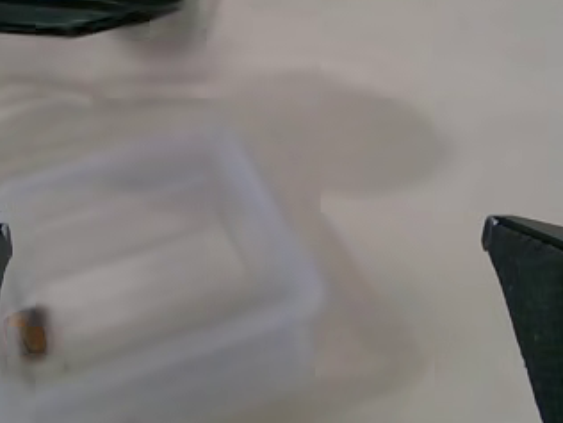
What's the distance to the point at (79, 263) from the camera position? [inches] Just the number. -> 10
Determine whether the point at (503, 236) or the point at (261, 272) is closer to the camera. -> point at (503, 236)
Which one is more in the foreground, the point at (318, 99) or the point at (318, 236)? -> point at (318, 236)
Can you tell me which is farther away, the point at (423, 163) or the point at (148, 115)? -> point at (148, 115)
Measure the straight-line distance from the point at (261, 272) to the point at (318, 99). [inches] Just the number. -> 4
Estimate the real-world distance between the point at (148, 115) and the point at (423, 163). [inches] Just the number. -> 5
